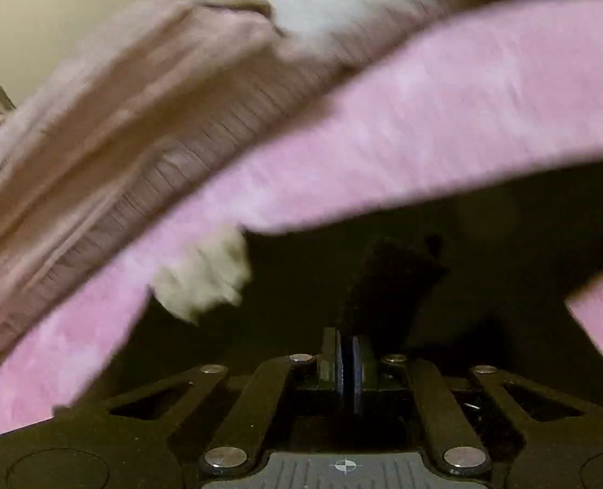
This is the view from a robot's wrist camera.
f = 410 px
The picture puts point column 242, row 136 at a depth of eighteen inches.
Between point column 111, row 216 and point column 390, row 197, the one that comes first in depth is point column 390, row 197.
The straight-line distance between point column 390, row 197 and point column 37, row 218 is seventeen inches.
